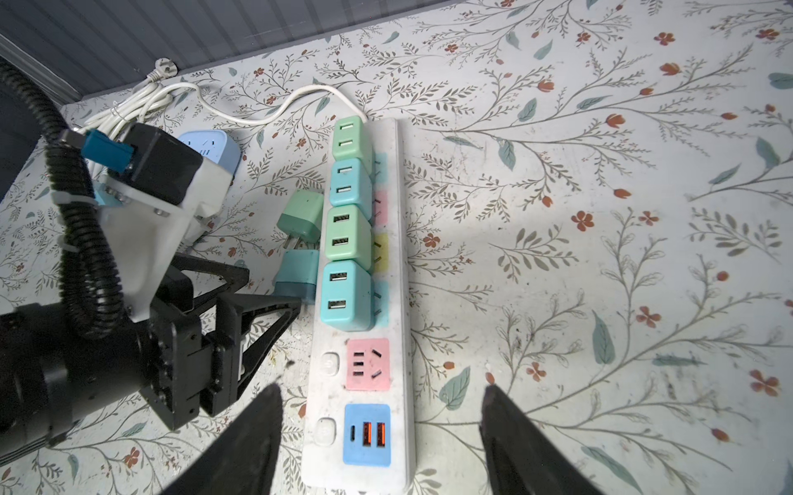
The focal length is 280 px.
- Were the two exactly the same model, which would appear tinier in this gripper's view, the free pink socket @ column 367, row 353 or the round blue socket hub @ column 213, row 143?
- The round blue socket hub
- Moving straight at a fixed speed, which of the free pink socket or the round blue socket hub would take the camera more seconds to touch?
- The round blue socket hub
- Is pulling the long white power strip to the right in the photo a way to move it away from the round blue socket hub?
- Yes
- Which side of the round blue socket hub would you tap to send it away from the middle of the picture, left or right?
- Right
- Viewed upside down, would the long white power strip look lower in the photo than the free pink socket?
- No
